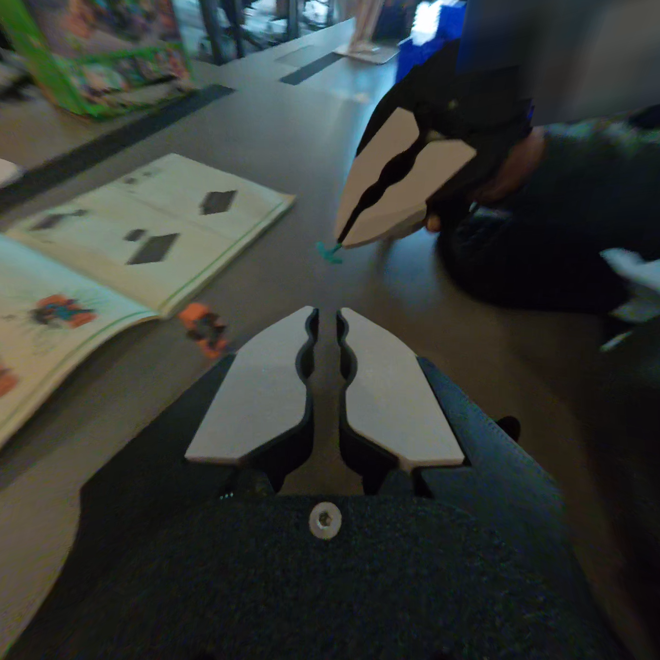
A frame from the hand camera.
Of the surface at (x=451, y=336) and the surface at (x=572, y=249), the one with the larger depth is the surface at (x=572, y=249).
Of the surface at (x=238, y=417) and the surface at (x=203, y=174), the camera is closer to the surface at (x=238, y=417).
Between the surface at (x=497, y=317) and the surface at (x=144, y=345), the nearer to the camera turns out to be the surface at (x=144, y=345).
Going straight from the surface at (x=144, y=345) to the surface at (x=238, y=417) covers 172 mm.
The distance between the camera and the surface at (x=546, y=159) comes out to 214 mm.
